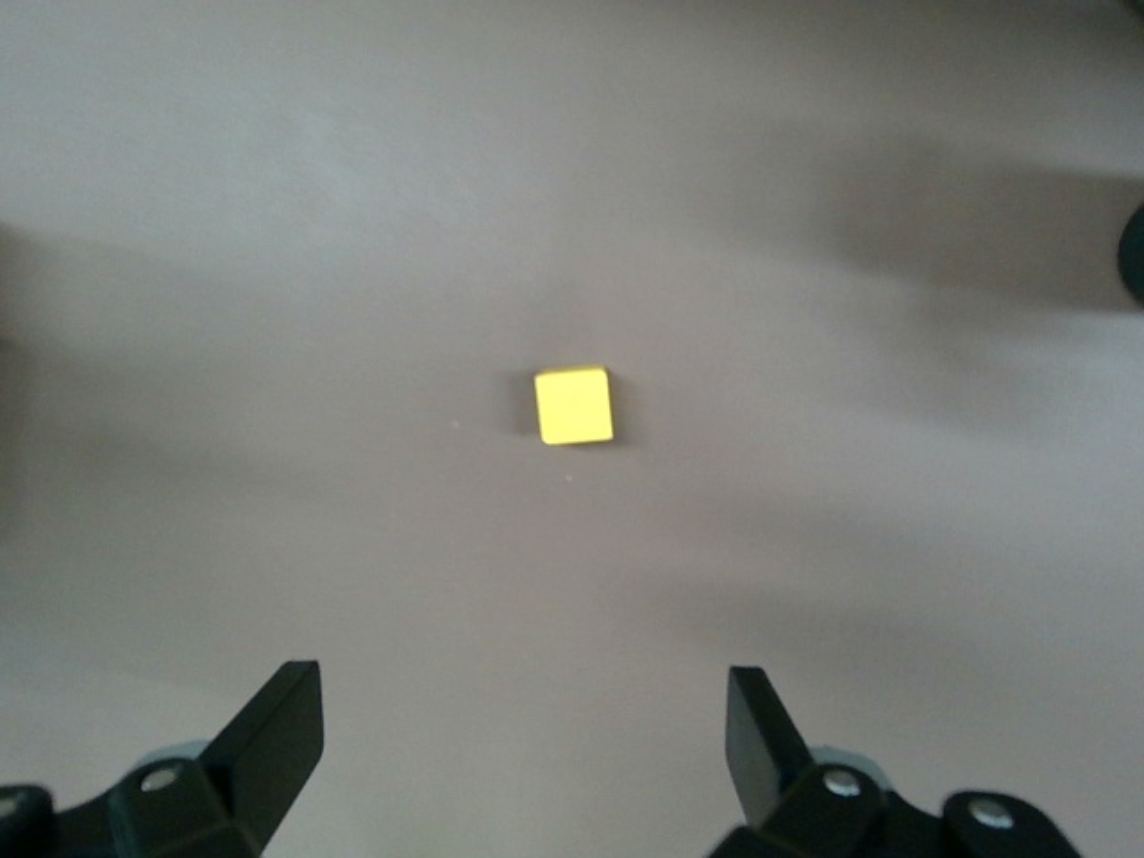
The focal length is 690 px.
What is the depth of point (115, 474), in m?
0.563
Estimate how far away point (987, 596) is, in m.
0.546
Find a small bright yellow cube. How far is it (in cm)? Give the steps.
Position in the image: (574, 401)
Endpoints: (570, 369), (577, 442)
Size in pixels = sqrt((577 - 570)^2 + (442 - 369)^2) = 73 px
True size ≈ 5.2 cm
Distance = focal length * true size / size in pixels = 690 * 5.2 / 73 = 49.2 cm
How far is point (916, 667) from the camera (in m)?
0.559
